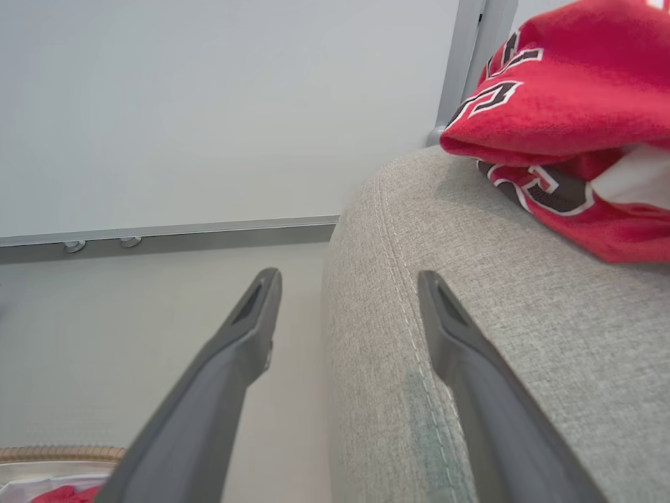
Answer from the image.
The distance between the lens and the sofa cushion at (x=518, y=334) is 13 cm.
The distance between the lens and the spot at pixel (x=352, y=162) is 54 cm.
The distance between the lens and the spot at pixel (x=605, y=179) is 14 cm.
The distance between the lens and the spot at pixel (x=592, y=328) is 13 cm.
